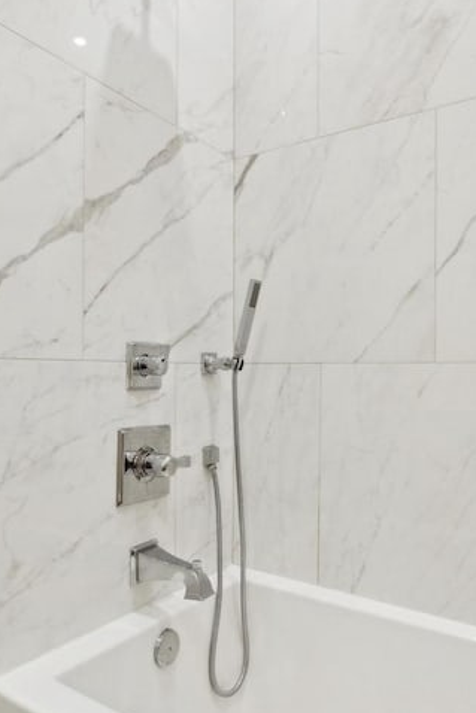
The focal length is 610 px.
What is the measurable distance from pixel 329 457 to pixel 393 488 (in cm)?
18

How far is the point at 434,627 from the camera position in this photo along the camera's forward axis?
140 centimetres

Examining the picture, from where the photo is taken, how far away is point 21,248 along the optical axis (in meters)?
1.16

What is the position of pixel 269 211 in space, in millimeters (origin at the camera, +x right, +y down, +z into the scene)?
(88, -407, 1724)

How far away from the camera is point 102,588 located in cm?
135

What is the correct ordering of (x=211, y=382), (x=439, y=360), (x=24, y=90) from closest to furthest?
(x=24, y=90) < (x=439, y=360) < (x=211, y=382)

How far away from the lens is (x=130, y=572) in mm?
1422

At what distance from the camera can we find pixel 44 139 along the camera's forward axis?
1.21 metres

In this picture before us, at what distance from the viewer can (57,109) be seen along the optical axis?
123cm

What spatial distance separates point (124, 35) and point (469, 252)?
93cm

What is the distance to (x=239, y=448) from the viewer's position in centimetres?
174

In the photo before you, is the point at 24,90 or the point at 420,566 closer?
the point at 24,90

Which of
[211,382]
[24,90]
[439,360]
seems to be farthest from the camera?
[211,382]

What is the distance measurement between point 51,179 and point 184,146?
0.49 m

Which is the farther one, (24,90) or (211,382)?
(211,382)

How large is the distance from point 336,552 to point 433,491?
31 centimetres

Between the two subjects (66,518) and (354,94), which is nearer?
(66,518)

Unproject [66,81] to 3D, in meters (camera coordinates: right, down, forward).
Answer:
(-0.35, -0.56, 1.26)

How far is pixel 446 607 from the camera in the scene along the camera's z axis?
1.42 m

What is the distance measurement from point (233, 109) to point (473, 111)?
2.31ft

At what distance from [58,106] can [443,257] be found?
0.91m

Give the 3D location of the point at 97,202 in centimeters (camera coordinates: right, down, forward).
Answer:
(-31, -34, 133)

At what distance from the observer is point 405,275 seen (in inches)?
58.7
